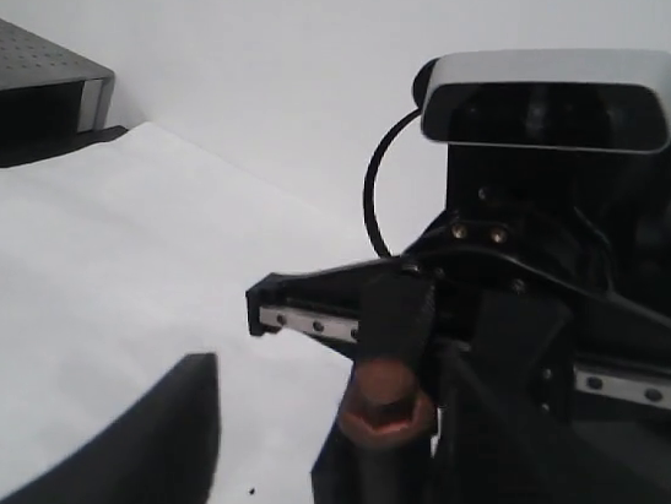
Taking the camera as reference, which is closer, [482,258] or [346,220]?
[482,258]

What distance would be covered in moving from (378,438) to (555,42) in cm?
63.3

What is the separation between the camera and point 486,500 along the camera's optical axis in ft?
0.312

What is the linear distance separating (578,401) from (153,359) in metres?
0.335

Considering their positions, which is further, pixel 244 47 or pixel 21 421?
pixel 244 47

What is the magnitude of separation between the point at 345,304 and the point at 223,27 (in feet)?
2.053

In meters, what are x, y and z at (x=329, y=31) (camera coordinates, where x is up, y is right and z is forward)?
(0.259, -0.007, 0.705)

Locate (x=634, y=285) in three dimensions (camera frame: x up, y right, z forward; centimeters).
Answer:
(-1.3, 12.3, 25.5)

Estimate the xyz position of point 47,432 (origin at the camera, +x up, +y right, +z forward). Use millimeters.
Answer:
(-104, -166, 351)

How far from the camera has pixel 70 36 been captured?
30.88 inches

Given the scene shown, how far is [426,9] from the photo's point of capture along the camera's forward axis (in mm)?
672

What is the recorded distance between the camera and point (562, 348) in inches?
6.19

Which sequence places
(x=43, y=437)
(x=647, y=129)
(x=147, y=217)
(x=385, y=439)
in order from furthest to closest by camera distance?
(x=147, y=217), (x=43, y=437), (x=647, y=129), (x=385, y=439)

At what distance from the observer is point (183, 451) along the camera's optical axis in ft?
0.309

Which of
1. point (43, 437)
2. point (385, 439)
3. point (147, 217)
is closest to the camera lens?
point (385, 439)

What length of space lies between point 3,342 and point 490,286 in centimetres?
34.2

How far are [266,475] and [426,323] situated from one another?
0.263 m

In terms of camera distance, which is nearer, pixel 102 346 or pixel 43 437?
pixel 43 437

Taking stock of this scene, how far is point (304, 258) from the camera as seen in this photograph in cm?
67.0

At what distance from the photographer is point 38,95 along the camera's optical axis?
66.0cm

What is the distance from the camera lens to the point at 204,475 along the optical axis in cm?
10.8

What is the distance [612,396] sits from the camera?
0.537ft

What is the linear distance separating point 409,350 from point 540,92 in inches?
3.19
